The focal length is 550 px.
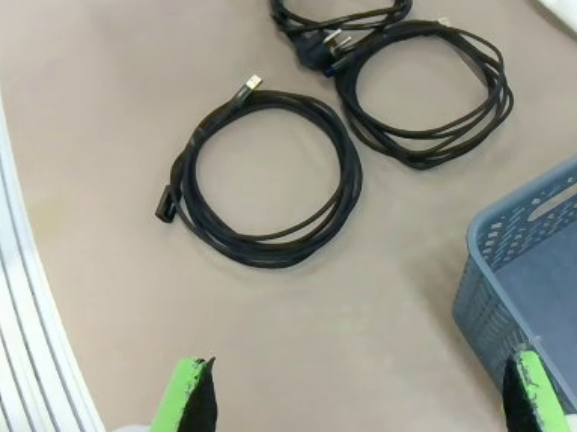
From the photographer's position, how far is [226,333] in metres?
0.422

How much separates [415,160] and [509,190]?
0.089 m

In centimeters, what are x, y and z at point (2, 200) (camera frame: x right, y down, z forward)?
(-39.0, -2.0, 67.1)

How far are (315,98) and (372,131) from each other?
0.074 metres

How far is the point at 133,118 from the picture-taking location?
20.84 inches

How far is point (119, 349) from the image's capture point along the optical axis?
0.424 m

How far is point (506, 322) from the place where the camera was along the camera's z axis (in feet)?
1.003

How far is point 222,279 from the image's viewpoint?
17.43 inches

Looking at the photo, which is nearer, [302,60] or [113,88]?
[302,60]

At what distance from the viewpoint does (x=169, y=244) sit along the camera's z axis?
1.514 ft

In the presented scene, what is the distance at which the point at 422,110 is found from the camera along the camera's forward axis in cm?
49.9

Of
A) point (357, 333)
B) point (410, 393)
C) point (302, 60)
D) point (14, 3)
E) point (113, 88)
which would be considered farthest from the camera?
point (14, 3)

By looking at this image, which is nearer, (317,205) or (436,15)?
(317,205)

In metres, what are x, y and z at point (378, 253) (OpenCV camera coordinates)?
(0.073, 0.031, 0.439)

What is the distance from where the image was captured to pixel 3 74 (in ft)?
1.924

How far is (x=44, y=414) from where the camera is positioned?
0.539 m

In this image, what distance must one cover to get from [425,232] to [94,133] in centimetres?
33.7

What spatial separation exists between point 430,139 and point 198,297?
0.790 feet

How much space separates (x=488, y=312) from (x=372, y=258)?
129 mm

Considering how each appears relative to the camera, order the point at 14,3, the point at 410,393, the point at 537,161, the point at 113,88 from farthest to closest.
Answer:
the point at 14,3, the point at 113,88, the point at 537,161, the point at 410,393

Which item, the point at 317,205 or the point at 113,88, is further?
the point at 113,88

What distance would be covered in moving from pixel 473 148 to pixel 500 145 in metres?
0.035

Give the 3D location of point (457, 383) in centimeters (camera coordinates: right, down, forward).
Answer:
(12.5, 12.7, 38.4)
